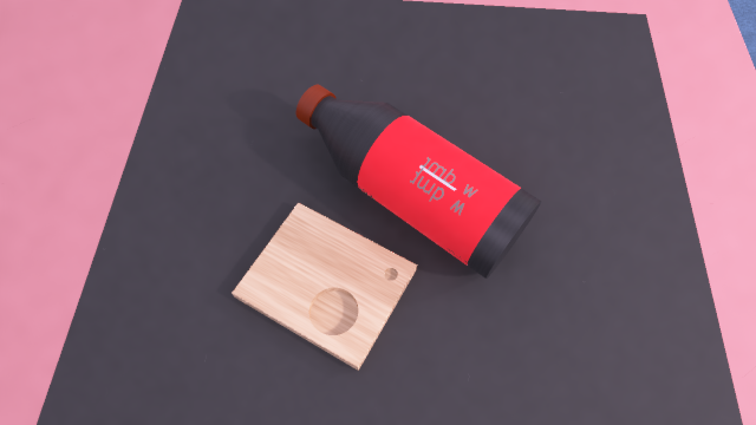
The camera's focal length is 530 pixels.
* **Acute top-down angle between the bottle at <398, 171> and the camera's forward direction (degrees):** 53
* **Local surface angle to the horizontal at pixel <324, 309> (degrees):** 0
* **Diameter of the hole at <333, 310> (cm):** 3.2
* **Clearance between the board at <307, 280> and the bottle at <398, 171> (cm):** 1.9
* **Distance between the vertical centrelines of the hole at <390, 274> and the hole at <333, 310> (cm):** 4.5
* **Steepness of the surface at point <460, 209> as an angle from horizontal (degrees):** 34
